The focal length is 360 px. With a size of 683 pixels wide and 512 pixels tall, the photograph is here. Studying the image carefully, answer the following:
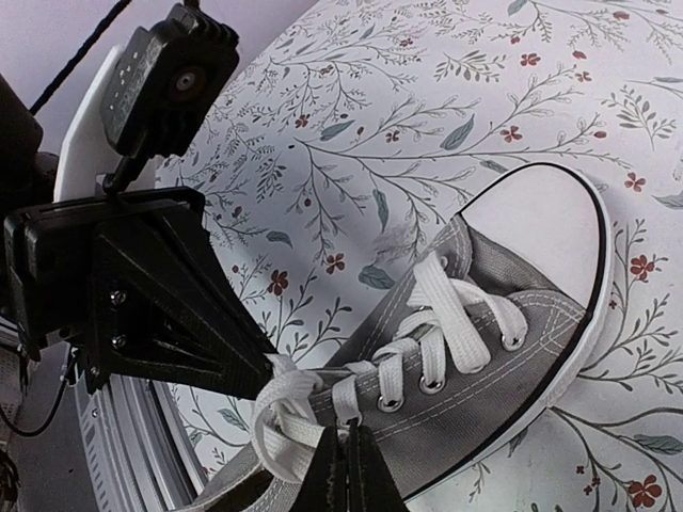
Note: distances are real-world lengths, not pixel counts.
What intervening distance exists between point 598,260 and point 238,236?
258mm

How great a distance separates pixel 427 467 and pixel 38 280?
0.156 meters

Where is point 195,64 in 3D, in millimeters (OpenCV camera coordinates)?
(-48, -62, 102)

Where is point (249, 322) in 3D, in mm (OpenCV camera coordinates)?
(-32, 23, 121)

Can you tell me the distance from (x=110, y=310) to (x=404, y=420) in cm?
11.6

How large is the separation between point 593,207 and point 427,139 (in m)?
0.135

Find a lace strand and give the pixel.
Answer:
[343, 400]

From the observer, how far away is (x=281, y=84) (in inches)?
15.21

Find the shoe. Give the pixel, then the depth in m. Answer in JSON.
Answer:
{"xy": [502, 363], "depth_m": 0.118}

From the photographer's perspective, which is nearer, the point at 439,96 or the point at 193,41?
the point at 193,41

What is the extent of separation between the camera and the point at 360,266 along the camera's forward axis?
0.722 feet

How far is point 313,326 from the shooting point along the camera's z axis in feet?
0.715

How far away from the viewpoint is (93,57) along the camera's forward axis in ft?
1.274

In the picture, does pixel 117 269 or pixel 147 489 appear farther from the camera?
pixel 147 489

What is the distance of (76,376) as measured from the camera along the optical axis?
0.365 meters

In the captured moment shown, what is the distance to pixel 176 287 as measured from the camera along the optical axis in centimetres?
11.2

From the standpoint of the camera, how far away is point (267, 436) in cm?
11.2

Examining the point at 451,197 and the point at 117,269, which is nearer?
the point at 117,269

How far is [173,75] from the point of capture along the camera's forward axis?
98 mm
